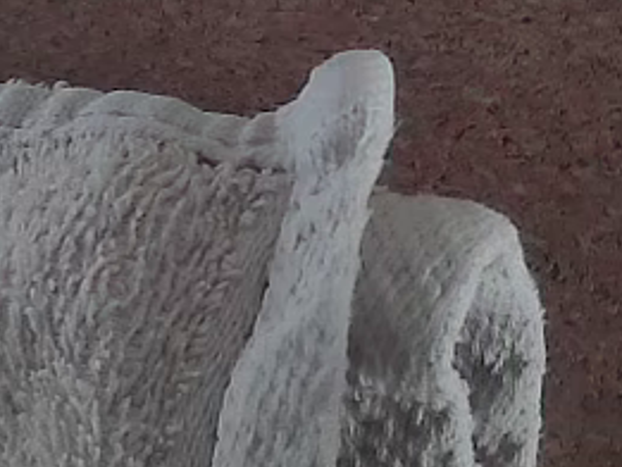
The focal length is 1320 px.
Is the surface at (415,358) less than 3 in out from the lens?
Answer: No
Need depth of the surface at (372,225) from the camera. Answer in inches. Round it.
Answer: 5 in
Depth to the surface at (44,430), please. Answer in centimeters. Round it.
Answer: 13 cm
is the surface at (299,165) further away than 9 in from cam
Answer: No
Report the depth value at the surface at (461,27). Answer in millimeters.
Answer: 159 mm
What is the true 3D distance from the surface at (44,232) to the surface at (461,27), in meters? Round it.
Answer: 0.06 m
